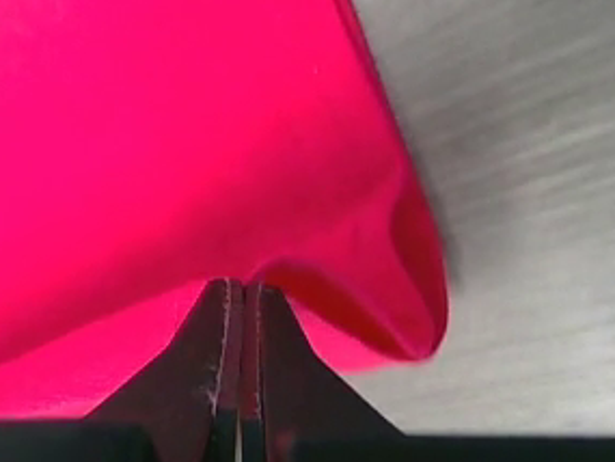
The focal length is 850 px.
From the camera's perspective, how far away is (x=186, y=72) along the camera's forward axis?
0.741 ft

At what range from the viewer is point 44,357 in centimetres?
28.9

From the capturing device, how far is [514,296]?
20.8 cm

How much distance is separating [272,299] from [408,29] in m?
0.091

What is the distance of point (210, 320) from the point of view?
12.1 centimetres

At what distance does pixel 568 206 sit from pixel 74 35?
5.60 inches

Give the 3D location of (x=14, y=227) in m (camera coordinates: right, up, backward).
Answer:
(-0.096, 0.001, -0.270)

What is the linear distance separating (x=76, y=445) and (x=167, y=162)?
207 millimetres

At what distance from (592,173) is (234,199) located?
94mm

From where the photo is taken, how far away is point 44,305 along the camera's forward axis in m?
0.279

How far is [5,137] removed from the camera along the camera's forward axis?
260 millimetres

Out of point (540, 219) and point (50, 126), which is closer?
point (540, 219)

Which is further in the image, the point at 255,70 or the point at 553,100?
the point at 255,70

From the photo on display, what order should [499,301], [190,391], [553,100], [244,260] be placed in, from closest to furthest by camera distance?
[190,391]
[553,100]
[499,301]
[244,260]

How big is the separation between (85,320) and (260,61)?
0.367 ft

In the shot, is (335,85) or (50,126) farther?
(50,126)

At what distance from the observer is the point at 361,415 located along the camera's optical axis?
0.089m

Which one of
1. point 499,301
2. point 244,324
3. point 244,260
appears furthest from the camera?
point 244,260

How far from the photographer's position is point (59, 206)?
0.851 feet

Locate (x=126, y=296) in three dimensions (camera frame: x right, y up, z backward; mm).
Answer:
(-57, -21, -263)

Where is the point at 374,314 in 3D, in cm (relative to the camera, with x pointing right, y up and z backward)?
(1.7, -2.1, -22.0)

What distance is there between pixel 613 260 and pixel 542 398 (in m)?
0.041

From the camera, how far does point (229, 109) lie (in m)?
0.224
